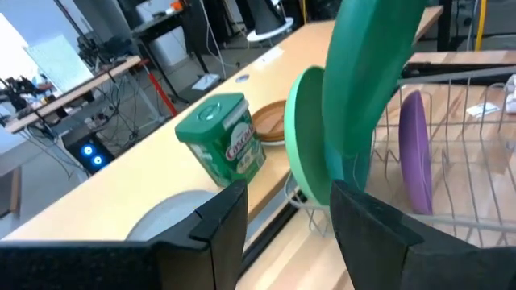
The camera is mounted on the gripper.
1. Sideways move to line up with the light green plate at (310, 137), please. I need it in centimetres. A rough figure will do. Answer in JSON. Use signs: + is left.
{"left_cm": -6}
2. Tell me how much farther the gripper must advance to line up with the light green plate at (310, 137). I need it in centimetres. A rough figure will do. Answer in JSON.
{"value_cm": 27}
